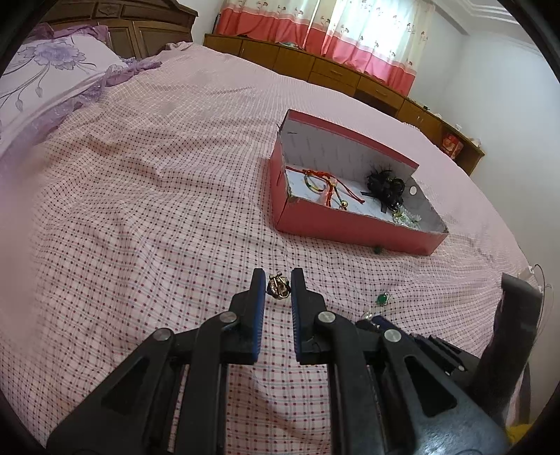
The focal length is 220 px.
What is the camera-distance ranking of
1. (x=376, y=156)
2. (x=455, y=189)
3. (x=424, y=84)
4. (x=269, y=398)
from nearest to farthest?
(x=269, y=398) → (x=376, y=156) → (x=455, y=189) → (x=424, y=84)

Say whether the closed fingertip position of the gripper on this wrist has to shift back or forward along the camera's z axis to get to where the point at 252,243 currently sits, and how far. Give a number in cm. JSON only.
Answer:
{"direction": "forward", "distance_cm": 6.2}

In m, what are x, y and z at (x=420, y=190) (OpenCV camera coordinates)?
(0.271, -0.063, 0.336)

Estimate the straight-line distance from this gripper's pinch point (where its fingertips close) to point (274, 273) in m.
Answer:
0.04

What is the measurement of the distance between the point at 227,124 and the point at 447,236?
0.48 metres

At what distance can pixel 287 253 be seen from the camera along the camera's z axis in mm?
199

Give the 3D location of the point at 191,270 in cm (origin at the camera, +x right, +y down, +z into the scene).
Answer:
(-6.5, 3.5, 15.4)

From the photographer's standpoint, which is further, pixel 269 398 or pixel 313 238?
pixel 313 238

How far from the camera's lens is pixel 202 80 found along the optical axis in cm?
56.2

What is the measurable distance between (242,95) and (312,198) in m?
0.46

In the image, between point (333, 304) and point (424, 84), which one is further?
point (424, 84)

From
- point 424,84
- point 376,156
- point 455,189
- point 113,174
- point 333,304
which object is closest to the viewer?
point 333,304

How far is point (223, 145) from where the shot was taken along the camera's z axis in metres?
0.30

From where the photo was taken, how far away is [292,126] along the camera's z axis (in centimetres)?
29.3

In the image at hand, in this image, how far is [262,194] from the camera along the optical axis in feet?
0.84

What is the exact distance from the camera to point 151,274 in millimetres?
133

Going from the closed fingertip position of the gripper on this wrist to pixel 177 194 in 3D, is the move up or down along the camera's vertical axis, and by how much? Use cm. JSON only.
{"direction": "up", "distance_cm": 6.7}

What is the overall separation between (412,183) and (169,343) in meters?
0.44

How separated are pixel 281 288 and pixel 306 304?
0.03m

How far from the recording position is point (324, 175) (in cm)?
32.3

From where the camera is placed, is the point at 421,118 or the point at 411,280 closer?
the point at 411,280

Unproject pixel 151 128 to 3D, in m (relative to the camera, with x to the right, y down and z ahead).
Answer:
(-0.177, -0.135, 0.246)

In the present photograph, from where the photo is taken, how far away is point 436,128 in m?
1.73

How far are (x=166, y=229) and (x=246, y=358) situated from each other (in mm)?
145

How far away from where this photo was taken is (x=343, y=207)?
0.943ft

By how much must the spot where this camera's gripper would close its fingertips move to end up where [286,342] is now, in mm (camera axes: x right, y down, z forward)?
(7, 51, 8)
